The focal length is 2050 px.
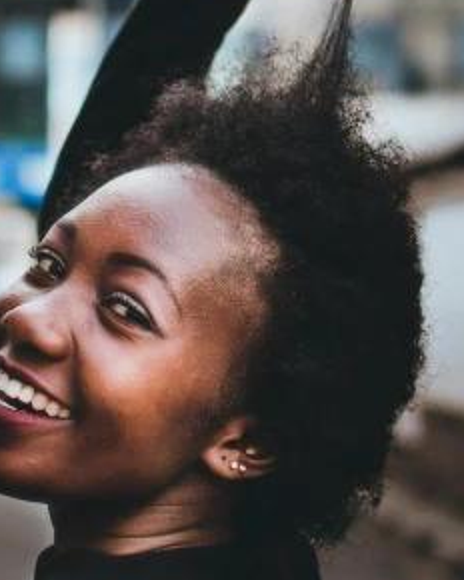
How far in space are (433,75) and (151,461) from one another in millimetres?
43582

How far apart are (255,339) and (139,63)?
0.55 metres

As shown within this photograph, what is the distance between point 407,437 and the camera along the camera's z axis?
65.2 feet

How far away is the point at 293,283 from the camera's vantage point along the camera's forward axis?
1577 mm

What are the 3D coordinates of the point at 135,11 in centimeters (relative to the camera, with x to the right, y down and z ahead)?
(-10, -28, 206)

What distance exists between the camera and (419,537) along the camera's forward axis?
14.8 metres

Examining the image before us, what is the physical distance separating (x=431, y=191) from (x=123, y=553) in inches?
680

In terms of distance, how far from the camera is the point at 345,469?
165 cm

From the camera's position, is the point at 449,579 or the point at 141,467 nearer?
the point at 141,467

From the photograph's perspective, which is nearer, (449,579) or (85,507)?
(85,507)

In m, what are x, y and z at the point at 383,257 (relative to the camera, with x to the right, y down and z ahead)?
(0.12, -0.03, 1.64)

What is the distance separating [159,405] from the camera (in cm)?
153

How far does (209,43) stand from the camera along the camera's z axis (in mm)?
2043

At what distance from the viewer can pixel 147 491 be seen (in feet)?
5.08

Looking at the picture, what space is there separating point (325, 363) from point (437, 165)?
1679cm

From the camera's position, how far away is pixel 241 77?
5.86 feet

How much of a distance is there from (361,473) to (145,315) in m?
0.25

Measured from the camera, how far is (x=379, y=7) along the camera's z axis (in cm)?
4433

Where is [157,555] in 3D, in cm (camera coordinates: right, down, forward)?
(-6, 20, 152)

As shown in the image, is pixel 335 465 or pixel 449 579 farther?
pixel 449 579

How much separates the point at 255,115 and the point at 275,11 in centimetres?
4099
